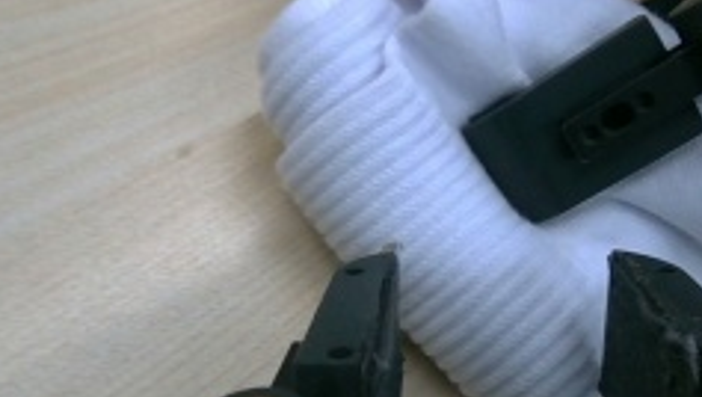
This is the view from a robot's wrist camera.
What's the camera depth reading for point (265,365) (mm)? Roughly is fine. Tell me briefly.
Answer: 119 millimeters, roughly.
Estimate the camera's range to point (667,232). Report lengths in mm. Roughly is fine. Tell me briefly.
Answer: Roughly 124 millimeters.
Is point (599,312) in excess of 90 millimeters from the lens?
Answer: yep
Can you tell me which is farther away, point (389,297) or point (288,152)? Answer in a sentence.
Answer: Point (288,152) is farther.
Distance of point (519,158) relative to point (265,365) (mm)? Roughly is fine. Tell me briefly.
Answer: Close to 60 millimeters.
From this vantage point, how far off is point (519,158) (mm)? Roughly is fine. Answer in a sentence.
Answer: Its depth is about 116 millimeters.
